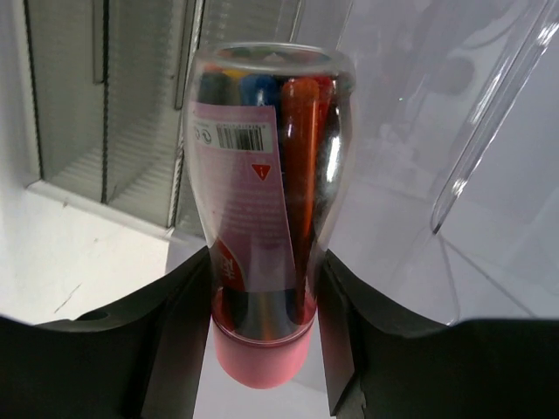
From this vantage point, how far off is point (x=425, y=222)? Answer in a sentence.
In this image, the depth of point (x=425, y=222) is roughly 17.9 inches.

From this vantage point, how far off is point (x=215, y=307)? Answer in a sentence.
In this image, the depth of point (x=215, y=307) is roughly 4.8 inches.

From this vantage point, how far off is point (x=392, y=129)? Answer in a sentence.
In this image, the depth of point (x=392, y=129) is roughly 15.0 inches.

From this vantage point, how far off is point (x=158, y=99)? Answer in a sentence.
In this image, the depth of point (x=158, y=99) is roughly 7.5 inches.

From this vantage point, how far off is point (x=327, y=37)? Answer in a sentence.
In this image, the depth of point (x=327, y=37) is roughly 12.8 inches.

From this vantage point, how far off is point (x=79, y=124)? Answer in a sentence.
In this image, the depth of point (x=79, y=124) is roughly 8.2 inches.

